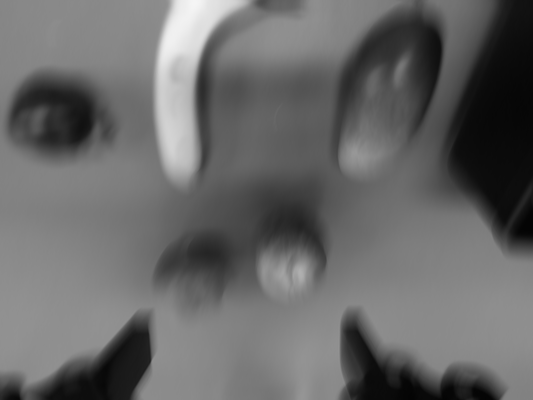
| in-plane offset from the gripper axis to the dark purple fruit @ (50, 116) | 0.157 meters left; 0.121 meters up. |
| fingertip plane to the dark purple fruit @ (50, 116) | 0.091 meters. |
